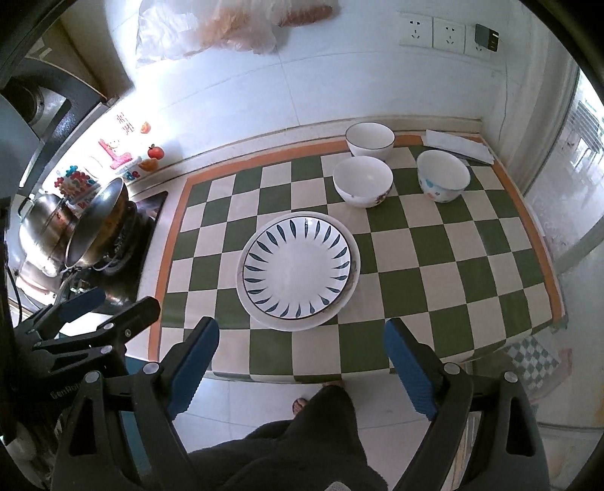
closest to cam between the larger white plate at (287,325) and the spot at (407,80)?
the larger white plate at (287,325)
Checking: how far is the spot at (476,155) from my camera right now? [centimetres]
approximately 42.2 cm
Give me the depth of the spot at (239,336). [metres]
approximately 0.363 m
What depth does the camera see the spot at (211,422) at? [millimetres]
approximately 939 mm
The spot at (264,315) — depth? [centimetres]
approximately 33.3 cm
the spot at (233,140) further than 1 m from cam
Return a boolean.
false
